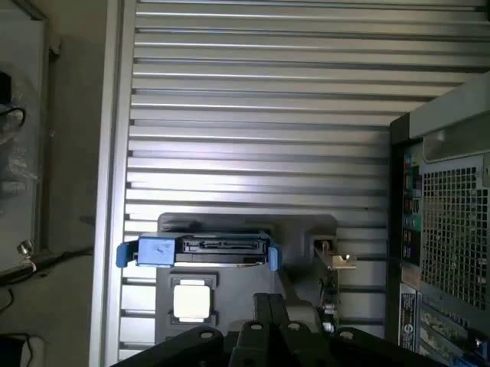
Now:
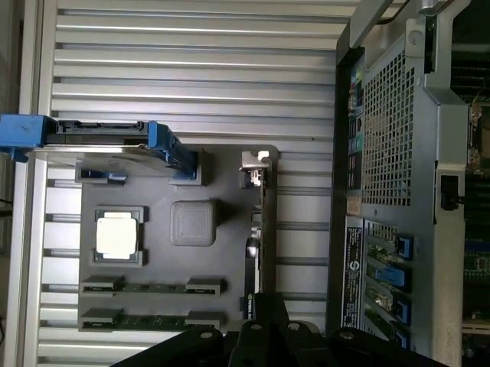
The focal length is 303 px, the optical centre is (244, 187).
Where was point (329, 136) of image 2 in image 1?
[382, 206]
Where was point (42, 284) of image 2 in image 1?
[120, 341]
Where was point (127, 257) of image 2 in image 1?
[201, 320]
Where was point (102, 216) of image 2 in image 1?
[178, 283]
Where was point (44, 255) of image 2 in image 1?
[121, 316]
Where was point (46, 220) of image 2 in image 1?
[122, 283]
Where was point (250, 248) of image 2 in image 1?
[325, 324]
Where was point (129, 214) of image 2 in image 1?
[202, 281]
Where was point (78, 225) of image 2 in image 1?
[153, 288]
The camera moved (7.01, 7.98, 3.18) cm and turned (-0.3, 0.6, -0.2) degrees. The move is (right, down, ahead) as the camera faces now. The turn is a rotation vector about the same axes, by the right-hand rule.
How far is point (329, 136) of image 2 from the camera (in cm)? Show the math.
Same point in image 1: (382, 206)
Lens distortion: small
Without the rotation = (382, 206) rotated by (0.3, -0.6, 0.2) degrees = (378, 205)
Shift in y = 205 − 136 = 69 px
Pixels from centre = 205 − 187 = 18 px
Depth = (focal length × move down − pixels from centre × move ahead) / shift = (303 × 7.98 − 18 × 3.18) / 69 = (2417.94 − 57.24) / 69 = 2360.7 / 69 = 34.2 cm
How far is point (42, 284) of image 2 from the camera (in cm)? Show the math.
Same point in image 1: (120, 341)
Lens distortion: small
Without the rotation = (120, 341) rotated by (0.3, -0.6, 0.2) degrees = (116, 339)
Shift in x = 116 − 42 = 74 px
Pixels from centre = 116 − 244 = -128 px
Depth = (focal length × move right − pixels from centre × move ahead) / shift = (303 × 7.01 − (-128) × 3.18) / 74 = (2124.03 − (-407.04)) / 74 = 2531.07 / 74 = 34.2 cm
